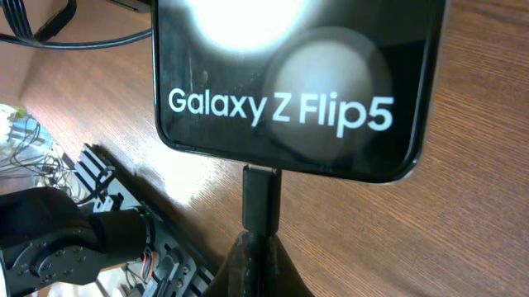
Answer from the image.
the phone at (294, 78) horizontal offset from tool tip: 0.8 cm right
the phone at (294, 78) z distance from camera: 6.0 cm
